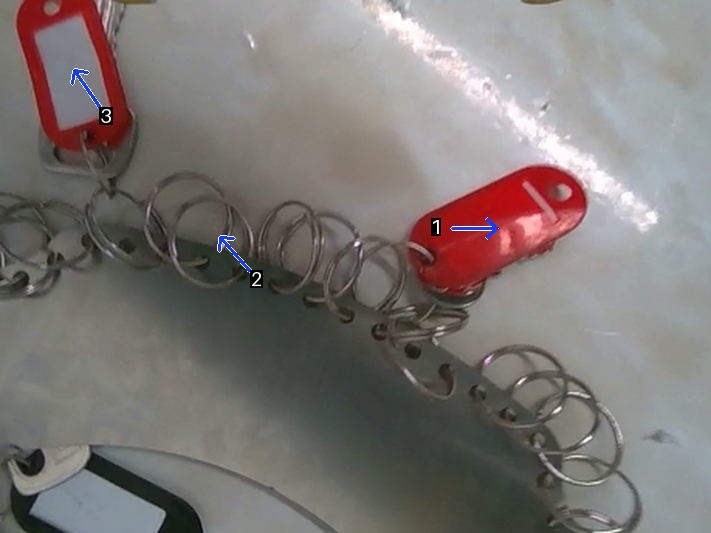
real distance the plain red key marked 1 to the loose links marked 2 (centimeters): 7.1
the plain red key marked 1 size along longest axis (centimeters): 5.0
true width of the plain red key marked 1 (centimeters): 2.2
